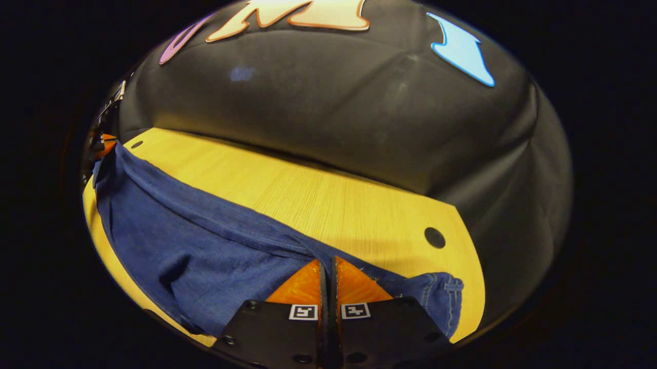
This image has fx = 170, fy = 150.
Say the depth of the black cloth wall near (333, 113).
Approx. 27.5cm.
Please tell me the depth of the spot at pixel (437, 155) as seen from the camera.
Approx. 30.9cm.
Kindly provide the distance between the spot at pixel (460, 147) and the black cloth wall near (333, 113).
Approx. 31.1cm.
Compute the depth of the spot at pixel (355, 216) in camera coordinates.
Approx. 26.6cm.
Along the viewing direction, how far away is the spot at pixel (436, 117)?
Approx. 25.2cm.
What's the camera depth reading for the spot at pixel (386, 176)?
Approx. 36.0cm.
